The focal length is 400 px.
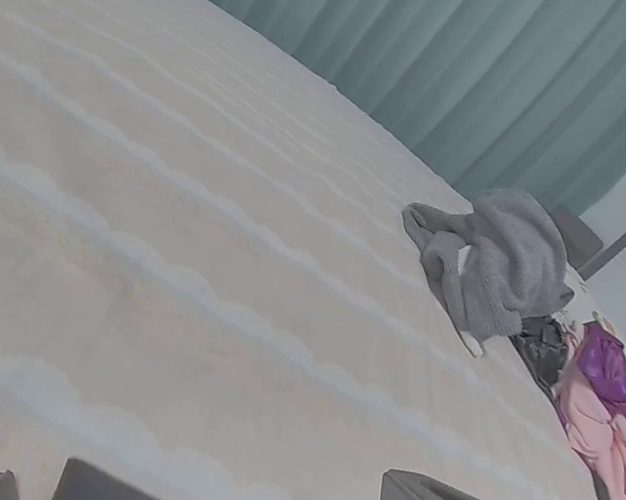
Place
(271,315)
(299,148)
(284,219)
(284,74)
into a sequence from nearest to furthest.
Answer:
(271,315) < (284,219) < (299,148) < (284,74)

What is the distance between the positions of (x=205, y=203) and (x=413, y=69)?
139.4 centimetres

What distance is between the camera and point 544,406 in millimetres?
419

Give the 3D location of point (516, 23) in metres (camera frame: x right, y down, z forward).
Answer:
(0.737, -0.776, 1.283)

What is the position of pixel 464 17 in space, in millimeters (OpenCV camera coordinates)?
(553, -790, 1293)

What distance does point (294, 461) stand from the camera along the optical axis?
5.37 inches

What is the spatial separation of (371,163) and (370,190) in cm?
13.8

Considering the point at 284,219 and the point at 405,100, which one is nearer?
the point at 284,219

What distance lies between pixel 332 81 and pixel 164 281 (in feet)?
4.690

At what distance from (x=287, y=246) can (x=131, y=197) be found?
0.101 m

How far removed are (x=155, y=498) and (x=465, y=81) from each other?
1.586 m

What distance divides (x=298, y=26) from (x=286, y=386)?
4.785 feet

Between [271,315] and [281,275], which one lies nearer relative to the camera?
[271,315]

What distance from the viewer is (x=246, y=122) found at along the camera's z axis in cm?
36.5

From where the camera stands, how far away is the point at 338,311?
9.16 inches

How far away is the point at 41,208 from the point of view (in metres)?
0.133

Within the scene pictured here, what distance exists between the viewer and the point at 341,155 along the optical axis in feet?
1.697

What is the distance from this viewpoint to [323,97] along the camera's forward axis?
825 mm

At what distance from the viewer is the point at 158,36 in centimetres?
40.6

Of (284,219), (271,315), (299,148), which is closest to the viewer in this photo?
(271,315)

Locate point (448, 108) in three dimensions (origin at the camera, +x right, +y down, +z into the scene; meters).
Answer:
(0.505, -0.509, 1.447)

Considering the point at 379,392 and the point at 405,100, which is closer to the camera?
the point at 379,392

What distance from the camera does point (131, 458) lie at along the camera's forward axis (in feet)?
0.314
